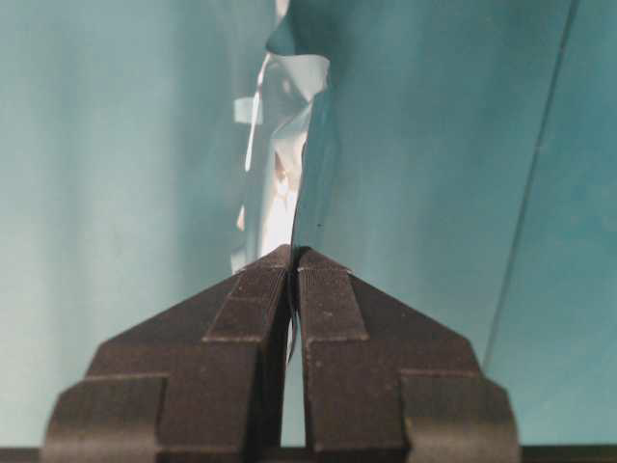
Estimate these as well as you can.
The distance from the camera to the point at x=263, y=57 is 29.2 centimetres.
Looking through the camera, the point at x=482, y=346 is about 39.3 centimetres away.
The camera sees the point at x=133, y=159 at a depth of 30.6 centimetres.
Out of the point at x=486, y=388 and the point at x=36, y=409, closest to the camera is the point at x=486, y=388.
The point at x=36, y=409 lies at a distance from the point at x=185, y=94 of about 20.5 centimetres.
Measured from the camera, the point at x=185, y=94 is 29.5 centimetres away.
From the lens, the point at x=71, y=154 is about 30.1 centimetres away.
